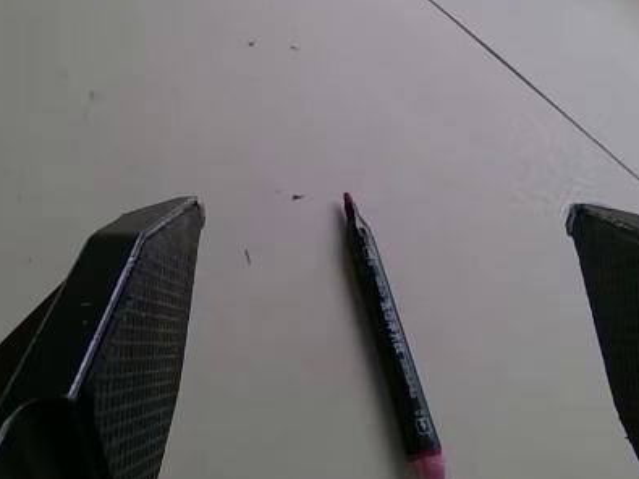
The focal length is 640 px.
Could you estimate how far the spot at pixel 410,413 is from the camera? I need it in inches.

7.9

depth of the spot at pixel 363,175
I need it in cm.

26.3

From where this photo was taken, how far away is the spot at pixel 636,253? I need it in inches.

3.3

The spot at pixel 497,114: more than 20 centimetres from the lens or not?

Yes

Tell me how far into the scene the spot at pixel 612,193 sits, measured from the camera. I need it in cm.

30.7

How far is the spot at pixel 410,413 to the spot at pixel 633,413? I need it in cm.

12.2

